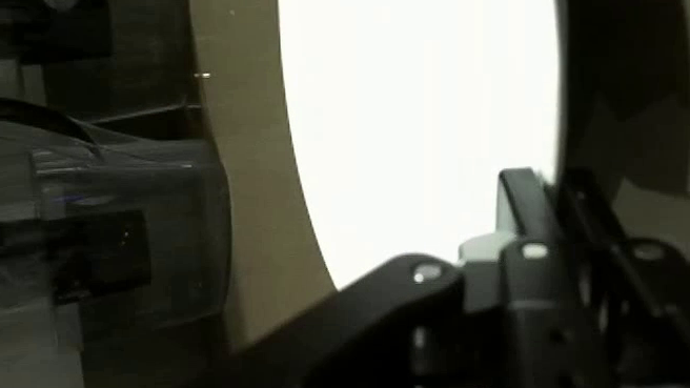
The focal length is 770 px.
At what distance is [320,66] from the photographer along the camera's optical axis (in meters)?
0.293

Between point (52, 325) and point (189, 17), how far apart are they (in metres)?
0.249

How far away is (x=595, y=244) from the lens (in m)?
0.137

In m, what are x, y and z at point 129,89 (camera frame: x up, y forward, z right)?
(0.084, 0.633, -0.171)

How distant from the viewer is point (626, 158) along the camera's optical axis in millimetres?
185

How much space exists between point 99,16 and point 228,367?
55.0 cm

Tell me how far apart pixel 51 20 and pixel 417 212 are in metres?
0.442

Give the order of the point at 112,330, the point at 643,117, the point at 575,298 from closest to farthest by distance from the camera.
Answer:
the point at 575,298 → the point at 643,117 → the point at 112,330

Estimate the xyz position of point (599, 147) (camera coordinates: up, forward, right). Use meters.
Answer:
(0.012, 0.193, 0.065)

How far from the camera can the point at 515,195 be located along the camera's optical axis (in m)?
0.151

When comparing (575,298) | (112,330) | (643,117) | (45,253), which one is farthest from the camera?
(112,330)

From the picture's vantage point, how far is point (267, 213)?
0.487 m

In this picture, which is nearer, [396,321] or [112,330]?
[396,321]

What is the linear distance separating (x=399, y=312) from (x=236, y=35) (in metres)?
0.406

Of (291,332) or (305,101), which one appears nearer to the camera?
(291,332)

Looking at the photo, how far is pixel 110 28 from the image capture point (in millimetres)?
607

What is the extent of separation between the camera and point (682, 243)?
17.3 cm

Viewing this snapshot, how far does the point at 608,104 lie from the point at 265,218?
32.9cm

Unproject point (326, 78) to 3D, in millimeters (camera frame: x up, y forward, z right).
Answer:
(44, 290, -7)

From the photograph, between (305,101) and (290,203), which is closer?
(305,101)

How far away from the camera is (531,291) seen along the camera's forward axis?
11.2 cm

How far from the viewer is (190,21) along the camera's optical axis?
0.603 m

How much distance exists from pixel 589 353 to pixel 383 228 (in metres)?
0.174
